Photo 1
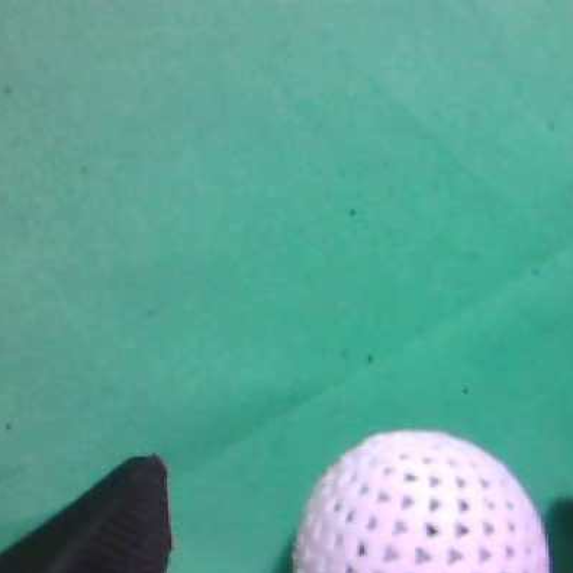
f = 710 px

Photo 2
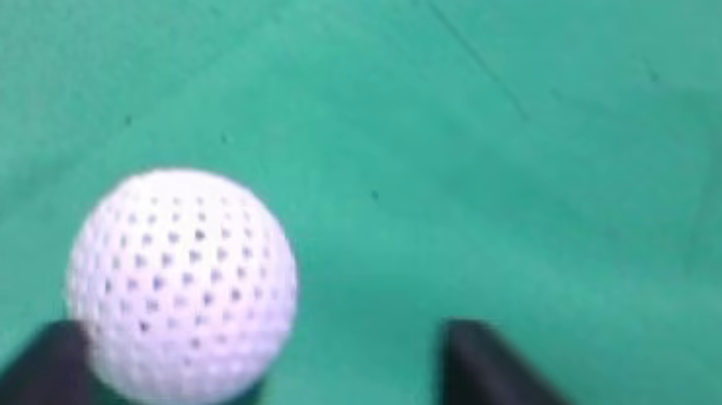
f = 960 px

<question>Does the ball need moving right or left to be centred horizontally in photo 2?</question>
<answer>right</answer>
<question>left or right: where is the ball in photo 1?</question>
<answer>right</answer>
